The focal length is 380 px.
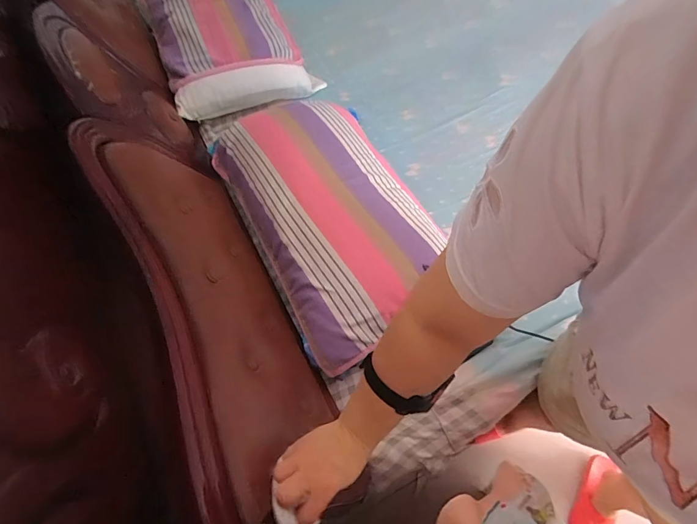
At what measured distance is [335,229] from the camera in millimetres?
787

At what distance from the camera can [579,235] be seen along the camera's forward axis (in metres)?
0.21

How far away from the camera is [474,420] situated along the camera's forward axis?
69.3cm

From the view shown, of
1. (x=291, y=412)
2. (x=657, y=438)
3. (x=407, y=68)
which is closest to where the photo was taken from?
(x=657, y=438)

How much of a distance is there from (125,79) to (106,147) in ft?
1.26

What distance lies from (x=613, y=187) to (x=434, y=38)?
4.223 ft

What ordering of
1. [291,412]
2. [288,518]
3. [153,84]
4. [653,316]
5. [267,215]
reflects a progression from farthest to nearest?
[153,84] > [267,215] > [291,412] > [288,518] > [653,316]

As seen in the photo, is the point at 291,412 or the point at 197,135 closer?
the point at 291,412

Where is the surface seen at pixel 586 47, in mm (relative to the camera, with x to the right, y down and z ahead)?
(112, -101, 180)

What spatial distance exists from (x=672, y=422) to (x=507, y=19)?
4.803 ft

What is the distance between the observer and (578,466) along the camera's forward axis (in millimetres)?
1126

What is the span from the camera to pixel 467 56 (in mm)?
1212

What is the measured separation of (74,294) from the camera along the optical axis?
46.9cm

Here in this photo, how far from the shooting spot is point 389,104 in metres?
1.09

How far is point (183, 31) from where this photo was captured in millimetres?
1207

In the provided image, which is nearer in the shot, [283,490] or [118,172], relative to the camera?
[283,490]

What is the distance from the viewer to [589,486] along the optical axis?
102.1 centimetres

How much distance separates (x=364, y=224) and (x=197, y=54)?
0.74 m

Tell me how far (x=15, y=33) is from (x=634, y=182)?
97.9 centimetres

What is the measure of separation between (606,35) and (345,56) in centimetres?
118.5

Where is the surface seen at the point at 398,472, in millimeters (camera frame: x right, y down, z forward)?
(89, 370, 671)

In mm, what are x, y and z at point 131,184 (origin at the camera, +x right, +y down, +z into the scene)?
(-359, -128, 631)
